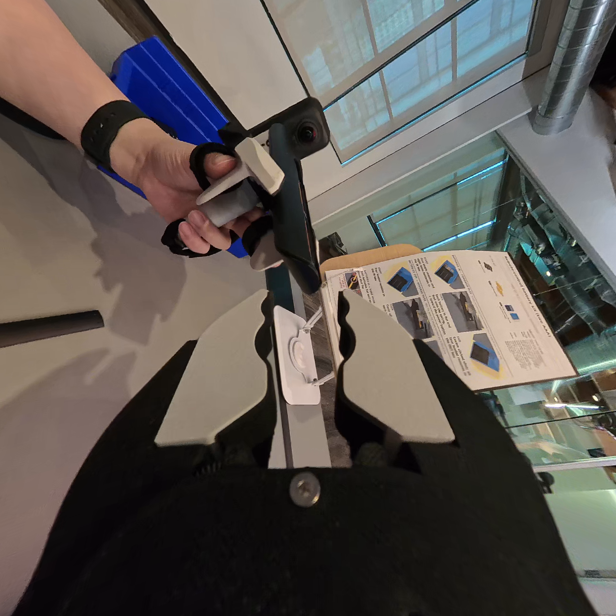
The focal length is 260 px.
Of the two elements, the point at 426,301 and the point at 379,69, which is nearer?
the point at 426,301

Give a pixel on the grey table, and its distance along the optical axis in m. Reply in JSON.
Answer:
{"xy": [64, 265], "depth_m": 0.270}

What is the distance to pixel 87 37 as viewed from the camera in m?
0.40

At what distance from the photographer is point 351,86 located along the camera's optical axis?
8.551 feet

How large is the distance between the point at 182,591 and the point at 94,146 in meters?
0.32

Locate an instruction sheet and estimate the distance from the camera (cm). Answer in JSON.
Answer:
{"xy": [452, 315], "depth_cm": 49.3}

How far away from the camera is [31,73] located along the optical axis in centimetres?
21.4

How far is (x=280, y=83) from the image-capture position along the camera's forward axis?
243.5 centimetres

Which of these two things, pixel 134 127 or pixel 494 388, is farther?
pixel 494 388

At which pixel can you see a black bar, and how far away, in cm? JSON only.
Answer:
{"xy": [47, 327], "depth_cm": 23.8}

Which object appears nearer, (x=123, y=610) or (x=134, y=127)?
(x=123, y=610)

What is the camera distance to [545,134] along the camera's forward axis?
262.1 centimetres

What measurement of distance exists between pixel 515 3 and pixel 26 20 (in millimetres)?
3788

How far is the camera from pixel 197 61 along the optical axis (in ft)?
7.19

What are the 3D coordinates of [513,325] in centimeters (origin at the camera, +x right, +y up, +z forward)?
(39.6, -3.3, 50.2)

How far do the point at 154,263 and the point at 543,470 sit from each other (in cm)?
449.2

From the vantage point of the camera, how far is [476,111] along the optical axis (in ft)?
9.51

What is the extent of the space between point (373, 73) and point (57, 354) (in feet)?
11.13

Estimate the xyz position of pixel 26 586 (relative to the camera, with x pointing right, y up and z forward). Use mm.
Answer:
(-198, -195, 185)

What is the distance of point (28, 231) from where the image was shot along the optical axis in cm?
25.3
